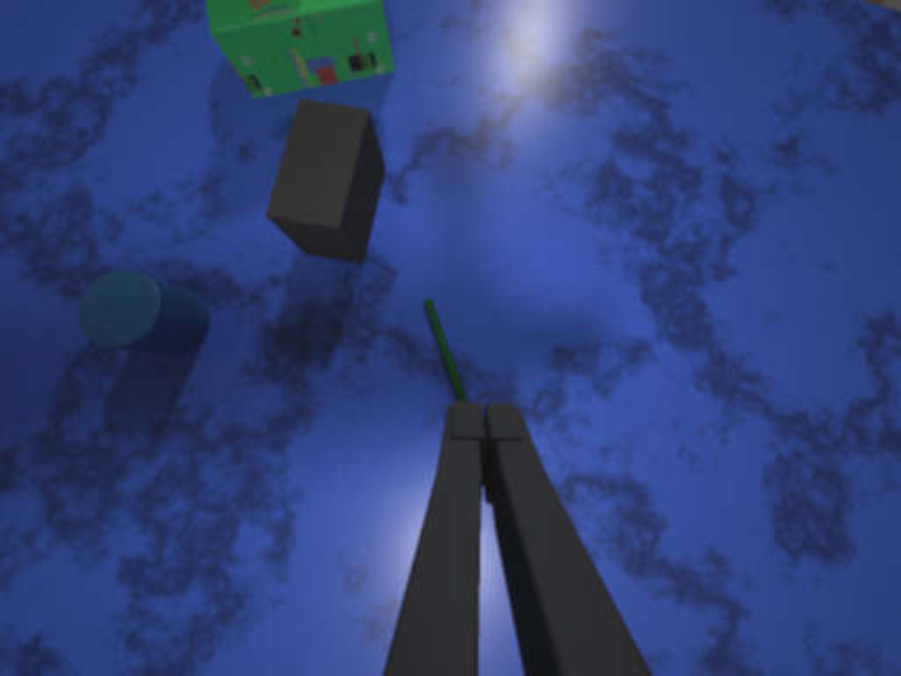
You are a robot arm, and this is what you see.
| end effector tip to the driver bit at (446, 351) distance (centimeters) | 9.0 |
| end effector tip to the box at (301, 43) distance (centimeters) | 25.3 |
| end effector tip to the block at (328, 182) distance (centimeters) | 14.5 |
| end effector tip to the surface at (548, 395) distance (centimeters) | 9.9 |
